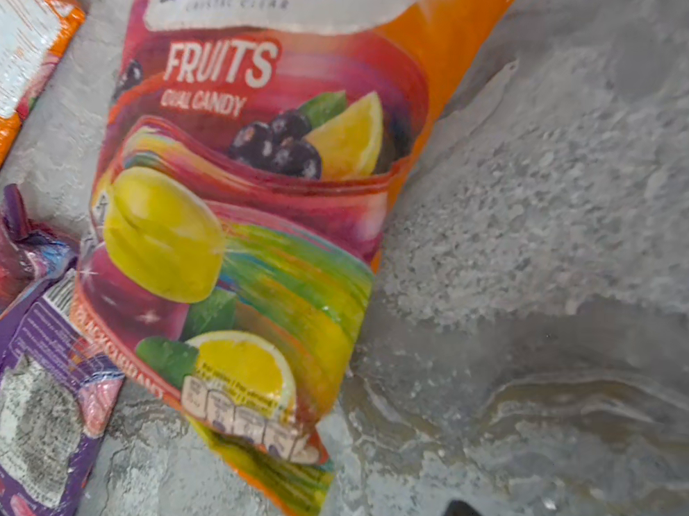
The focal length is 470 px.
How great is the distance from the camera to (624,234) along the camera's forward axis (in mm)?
124

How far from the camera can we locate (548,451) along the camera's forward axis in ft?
0.42

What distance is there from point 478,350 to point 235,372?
0.209 feet

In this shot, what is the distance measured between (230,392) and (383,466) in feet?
0.18

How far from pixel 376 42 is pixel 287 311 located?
5.9cm

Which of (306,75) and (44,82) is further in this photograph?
(44,82)

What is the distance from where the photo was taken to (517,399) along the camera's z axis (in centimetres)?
13.1

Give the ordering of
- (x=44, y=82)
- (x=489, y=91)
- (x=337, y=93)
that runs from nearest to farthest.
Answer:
(x=337, y=93) → (x=489, y=91) → (x=44, y=82)

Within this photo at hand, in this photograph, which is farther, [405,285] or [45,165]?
[45,165]

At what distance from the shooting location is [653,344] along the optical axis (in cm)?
12.2

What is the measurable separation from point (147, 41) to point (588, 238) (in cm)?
13.4

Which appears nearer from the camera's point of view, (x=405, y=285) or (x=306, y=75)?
(x=306, y=75)

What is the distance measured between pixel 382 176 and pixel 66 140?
0.19 metres

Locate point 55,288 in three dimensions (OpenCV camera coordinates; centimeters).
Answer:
(-13.0, 1.3, 18.6)

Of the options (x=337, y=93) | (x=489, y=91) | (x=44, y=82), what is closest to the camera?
(x=337, y=93)

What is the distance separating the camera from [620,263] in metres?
0.12

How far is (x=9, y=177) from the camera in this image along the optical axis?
23.7 cm

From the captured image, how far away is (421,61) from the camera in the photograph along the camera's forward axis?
0.356 feet

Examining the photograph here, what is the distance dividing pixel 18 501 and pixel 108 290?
0.14m

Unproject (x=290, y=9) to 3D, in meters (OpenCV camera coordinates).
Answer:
(-0.014, -0.058, 0.116)

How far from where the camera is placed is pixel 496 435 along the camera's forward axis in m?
0.13

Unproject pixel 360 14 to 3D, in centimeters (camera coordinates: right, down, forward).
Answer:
(0.2, -5.1, 11.0)

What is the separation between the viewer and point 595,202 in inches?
4.96
